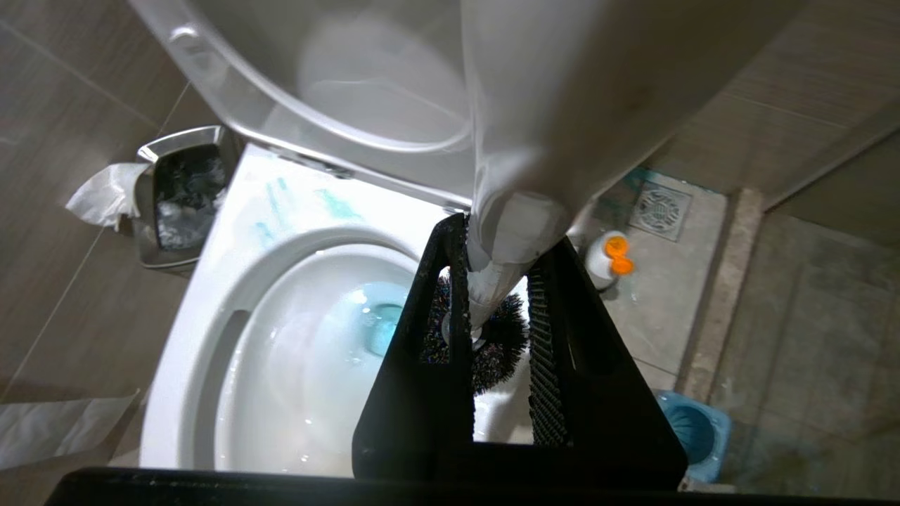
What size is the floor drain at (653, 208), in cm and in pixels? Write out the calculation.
True size ≈ 9.0 cm
Opposite edges: (637, 203), (683, 218)
Apparent size = √((683 − 637)² + (218 − 203)²) = 48 px
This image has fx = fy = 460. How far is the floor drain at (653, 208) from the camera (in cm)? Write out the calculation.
Distance from the camera = focal length × true size / apparent size = 460 × 9.0 / 48 = 86.2 cm
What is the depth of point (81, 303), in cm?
74.2
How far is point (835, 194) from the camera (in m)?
0.686
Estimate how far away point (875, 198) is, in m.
0.663
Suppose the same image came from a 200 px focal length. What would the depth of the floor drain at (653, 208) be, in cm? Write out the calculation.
Distance from the camera = focal length × true size / apparent size = 200 × 9.0 / 48 = 37.5 cm
